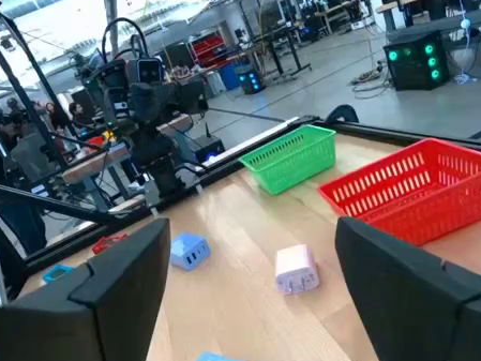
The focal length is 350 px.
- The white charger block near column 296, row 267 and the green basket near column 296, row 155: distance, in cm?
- 26.0 cm
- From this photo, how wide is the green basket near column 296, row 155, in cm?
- 14.9 cm
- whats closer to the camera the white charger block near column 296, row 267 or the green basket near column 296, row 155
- the white charger block
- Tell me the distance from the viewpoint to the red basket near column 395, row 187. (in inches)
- 16.6 in
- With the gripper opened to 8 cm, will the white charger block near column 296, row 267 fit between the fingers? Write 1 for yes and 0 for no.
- 1
